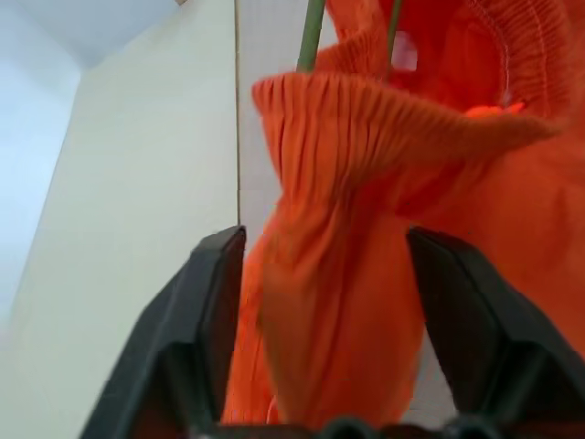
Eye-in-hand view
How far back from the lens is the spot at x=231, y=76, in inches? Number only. 19
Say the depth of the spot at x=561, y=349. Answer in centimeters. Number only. 6
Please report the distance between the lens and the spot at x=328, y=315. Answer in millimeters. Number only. 96
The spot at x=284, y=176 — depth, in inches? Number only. 3
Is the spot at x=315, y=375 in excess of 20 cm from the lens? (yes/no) No.
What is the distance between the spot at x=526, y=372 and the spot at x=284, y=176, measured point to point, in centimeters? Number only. 6
